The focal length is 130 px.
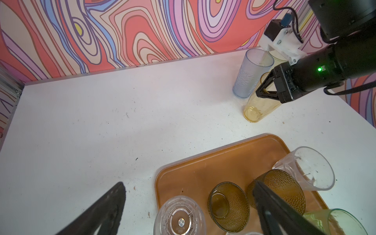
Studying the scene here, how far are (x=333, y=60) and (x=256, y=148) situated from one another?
0.838ft

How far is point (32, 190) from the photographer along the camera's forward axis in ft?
0.978

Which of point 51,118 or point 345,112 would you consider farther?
point 345,112

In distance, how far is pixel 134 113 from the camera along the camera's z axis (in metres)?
0.421

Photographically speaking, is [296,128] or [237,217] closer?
[237,217]

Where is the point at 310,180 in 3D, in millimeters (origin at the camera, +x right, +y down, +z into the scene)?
(285, 144, 310)

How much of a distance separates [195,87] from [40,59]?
530 mm

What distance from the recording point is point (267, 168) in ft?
1.172

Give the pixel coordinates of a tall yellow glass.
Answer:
(258, 108)

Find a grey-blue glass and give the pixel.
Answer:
(249, 77)

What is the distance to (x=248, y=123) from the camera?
0.432m

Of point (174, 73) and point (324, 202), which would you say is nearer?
point (324, 202)

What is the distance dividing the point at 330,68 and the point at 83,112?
1.916 feet

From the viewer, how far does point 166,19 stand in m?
0.481

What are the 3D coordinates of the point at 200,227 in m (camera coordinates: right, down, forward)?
(0.020, 0.180, 0.225)

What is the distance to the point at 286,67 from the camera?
9.33 inches

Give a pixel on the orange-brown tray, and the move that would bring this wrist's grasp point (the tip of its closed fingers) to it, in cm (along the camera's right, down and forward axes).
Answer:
(203, 172), offset (3.8, 8.8, 24.6)

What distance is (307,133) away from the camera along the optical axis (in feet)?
1.410

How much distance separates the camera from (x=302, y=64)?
0.229m

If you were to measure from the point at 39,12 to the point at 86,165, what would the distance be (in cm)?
41.2
